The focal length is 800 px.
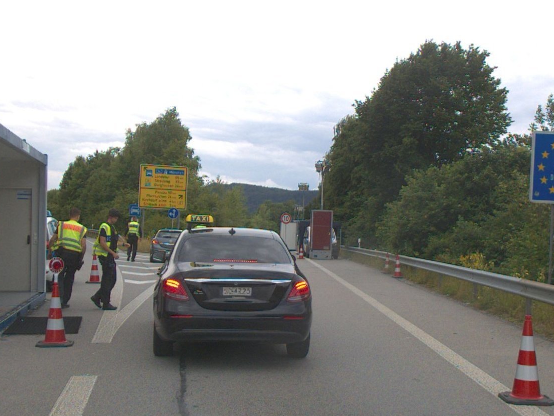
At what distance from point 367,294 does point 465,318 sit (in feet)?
16.9

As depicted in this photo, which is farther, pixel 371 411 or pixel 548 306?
pixel 548 306

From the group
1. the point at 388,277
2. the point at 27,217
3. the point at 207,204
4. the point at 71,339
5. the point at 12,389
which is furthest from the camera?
the point at 207,204

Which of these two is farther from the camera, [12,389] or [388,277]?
[388,277]

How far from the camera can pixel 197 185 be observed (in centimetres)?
6767

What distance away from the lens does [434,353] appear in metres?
10.2

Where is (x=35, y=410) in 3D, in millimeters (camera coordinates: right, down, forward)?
(-1980, 1583, 6539)

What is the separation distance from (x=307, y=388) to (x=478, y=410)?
5.43 feet

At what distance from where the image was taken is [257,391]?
24.5 feet

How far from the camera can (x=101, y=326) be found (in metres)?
12.0

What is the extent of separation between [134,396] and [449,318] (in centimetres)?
843

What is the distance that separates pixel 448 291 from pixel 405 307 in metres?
4.99

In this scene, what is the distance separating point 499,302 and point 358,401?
9563mm

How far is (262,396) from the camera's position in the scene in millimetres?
7525

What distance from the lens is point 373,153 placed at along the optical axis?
47.4 metres

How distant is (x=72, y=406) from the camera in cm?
675

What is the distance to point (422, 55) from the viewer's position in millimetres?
48123

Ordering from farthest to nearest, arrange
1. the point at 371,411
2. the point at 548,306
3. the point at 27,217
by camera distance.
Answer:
the point at 27,217, the point at 548,306, the point at 371,411

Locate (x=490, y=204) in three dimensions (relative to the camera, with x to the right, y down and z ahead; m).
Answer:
(7.48, -0.11, 28.28)

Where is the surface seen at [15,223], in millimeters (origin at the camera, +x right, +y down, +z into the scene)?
(-5276, 303, 16174)

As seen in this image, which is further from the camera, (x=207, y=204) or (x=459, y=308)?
(x=207, y=204)

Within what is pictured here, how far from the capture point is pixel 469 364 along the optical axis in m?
9.32

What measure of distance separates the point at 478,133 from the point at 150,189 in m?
22.9
